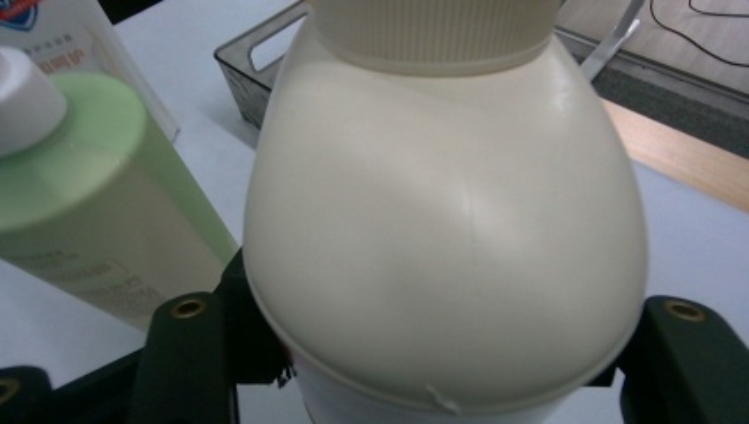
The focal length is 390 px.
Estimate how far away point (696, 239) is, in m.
0.316
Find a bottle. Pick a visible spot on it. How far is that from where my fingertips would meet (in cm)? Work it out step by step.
Where the fingertips would meet: at (404, 234), depth ~ 11.2 cm
Bottle: at (113, 230), depth ~ 14.5 cm
Ahead = object depth - fingertip depth = 14.5 - 11.2 = 3.3 cm
Right of the fingertips ~ -10.8 cm
Down from the fingertips ~ 0.1 cm
Straight-line distance = sqrt(ahead**2 + right**2 + down**2) = sqrt(3.3**2 + (-10.8)**2 + 0.1**2) = 11.3 cm
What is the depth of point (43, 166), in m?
0.130
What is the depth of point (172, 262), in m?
0.181
